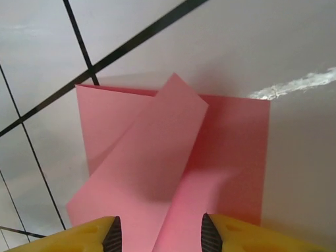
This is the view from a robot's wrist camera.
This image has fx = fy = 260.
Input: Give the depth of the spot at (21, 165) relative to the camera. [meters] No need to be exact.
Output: 0.21
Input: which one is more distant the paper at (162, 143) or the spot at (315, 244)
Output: paper at (162, 143)
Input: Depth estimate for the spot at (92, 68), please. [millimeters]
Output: 118
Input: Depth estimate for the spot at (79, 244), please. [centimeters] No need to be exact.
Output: 7
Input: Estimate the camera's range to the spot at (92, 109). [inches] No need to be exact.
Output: 5
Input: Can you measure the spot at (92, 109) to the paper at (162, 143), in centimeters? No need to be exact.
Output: 5
